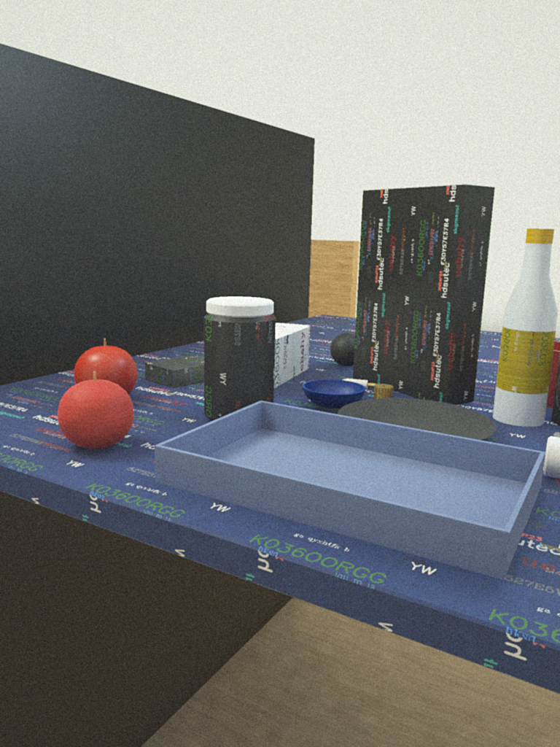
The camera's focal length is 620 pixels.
Based on this photo, what's the distance between the gear near column 383, row 391 and the box near column 176, row 371?
=> 29.0 centimeters
depth from camera for the spot at column 418, row 427
=> 71.2 centimeters
Please compare the bowl near column 333, row 388 and the bottle near column 528, row 338 and say which is nearer to the camera.
=> the bottle
Report the point-to-point distance between the spot at column 164, row 724 and the bottle near column 528, row 338.
=> 121.4 centimeters
Work out how far the gear near column 383, row 391 is from the camera's viewpoint.
=> 81.6 centimeters
Judging from the image, how far is the bowl near column 333, row 388 from the spot at column 353, row 244?
=> 307.9 centimeters
